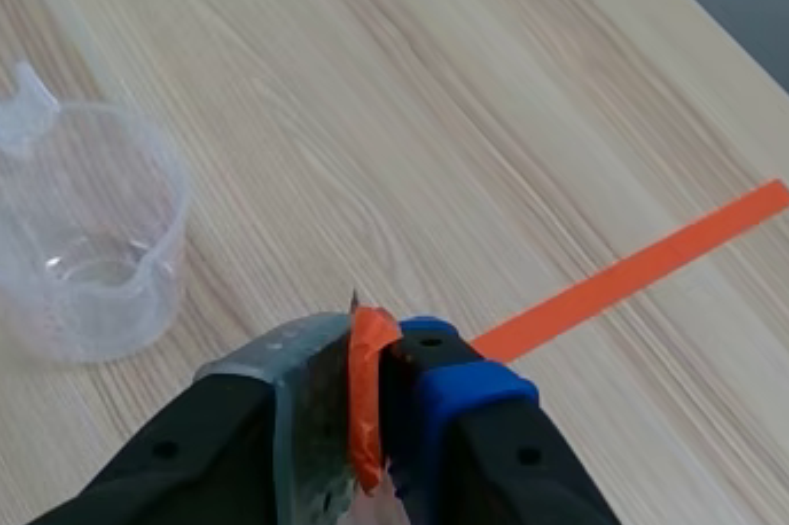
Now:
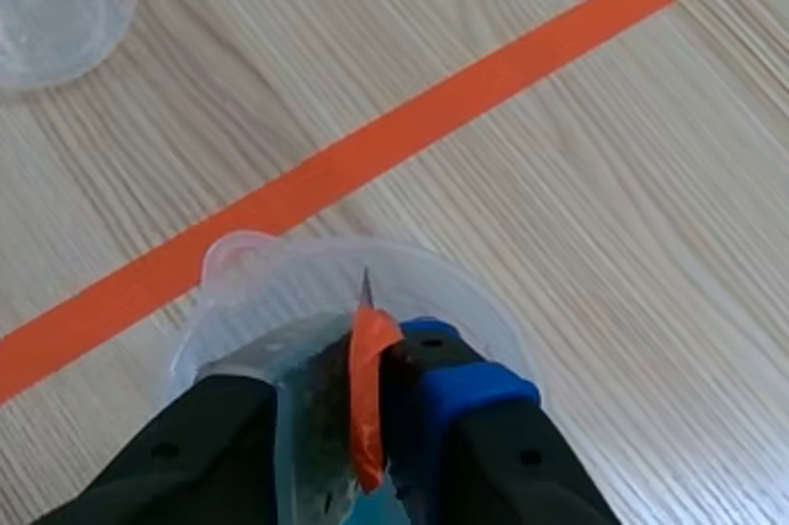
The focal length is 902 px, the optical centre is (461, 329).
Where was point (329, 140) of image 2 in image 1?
hidden
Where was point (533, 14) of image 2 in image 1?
[489, 319]
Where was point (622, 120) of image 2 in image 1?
[554, 408]
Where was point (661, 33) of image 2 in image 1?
[588, 339]
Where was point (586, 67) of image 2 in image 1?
[528, 363]
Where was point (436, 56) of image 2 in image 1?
hidden
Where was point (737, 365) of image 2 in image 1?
out of view
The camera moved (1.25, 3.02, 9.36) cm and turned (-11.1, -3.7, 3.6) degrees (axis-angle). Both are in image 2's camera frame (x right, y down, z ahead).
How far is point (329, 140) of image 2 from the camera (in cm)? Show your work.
Same point in image 1: hidden, so can't triangulate
Depth ≈ 33.3 cm
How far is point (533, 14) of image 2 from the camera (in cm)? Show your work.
Same point in image 1: (489, 319)
Lens distortion: small
Corrected for the turn = (489, 319) rotated by (11.1, 3.7, -3.6) degrees = (543, 138)
Disparity in y = 138 - 14 = 124 px
Pixels from centre = 138 - 329 = -191 px
Depth = (focal length × move down - pixels from centre × move ahead) / disparity = (902 × 3.02 - (-191) × 9.36) / 124 = (2724.04 - (-1787.76)) / 124 = 4511.8 / 124 = 36.4 cm
